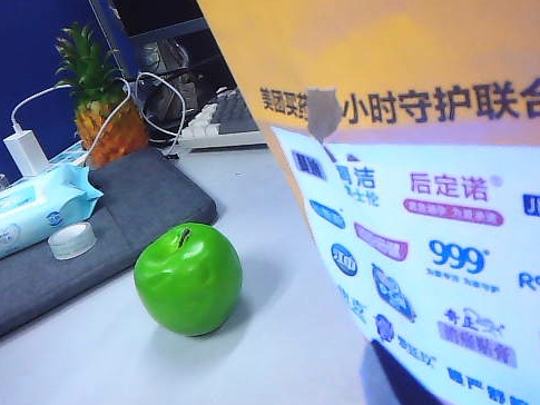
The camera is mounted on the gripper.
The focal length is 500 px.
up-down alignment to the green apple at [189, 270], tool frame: 18 cm down
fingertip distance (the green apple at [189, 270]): 27 cm
